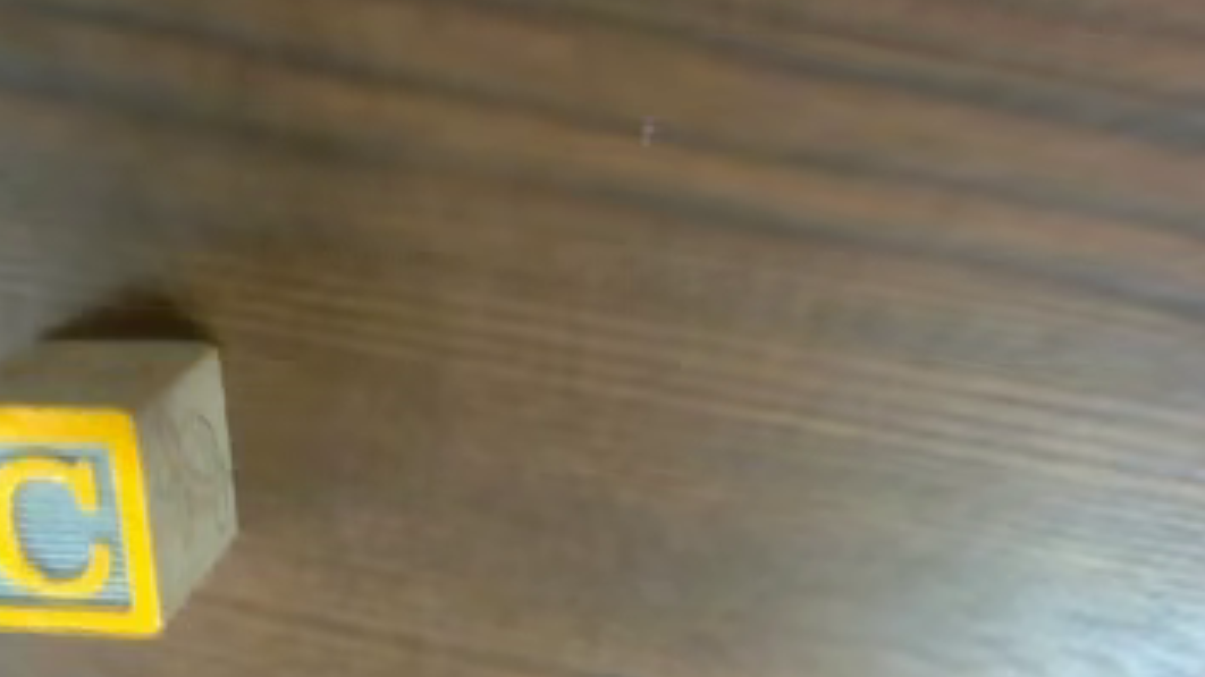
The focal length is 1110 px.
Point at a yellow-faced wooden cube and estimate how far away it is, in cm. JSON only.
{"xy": [73, 477], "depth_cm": 13.1}
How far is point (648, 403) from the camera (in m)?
0.149
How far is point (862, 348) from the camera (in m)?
0.142
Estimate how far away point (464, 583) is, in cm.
16.2
